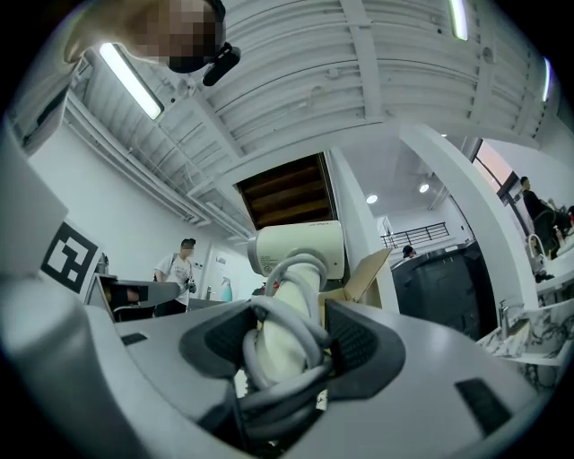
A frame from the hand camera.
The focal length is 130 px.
Q1. I'd like the distance from the camera to pixel (403, 269). Report lengths in cm.
A1. 73

Q2. is pixel (195, 177) further away than 400 centimeters from cam
Write 1 for yes and 0 for no.
A2. 0

Q3. Pixel (326, 133) — depth? Report lengths in cm.
A3. 120

Q4. Tell me which of pixel (315, 216) and pixel (205, 229) sits nearer to the lens.
A4. pixel (315, 216)

Q5. Next: depth of pixel (239, 277) minus depth of pixel (249, 117). Report lengths in cm.
A5. 222

